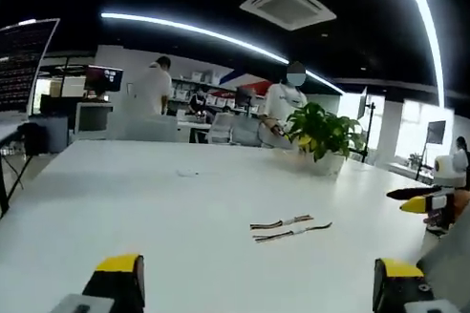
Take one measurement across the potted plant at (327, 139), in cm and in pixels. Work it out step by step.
Physical span ≈ 32.4 cm
Opposite edges: (296, 110), (346, 157)
Span in pixels = √((346 - 296)² + (157 - 110)²) = 69 px
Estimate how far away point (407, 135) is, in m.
3.940
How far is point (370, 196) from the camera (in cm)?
69.5
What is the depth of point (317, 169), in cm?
88.6
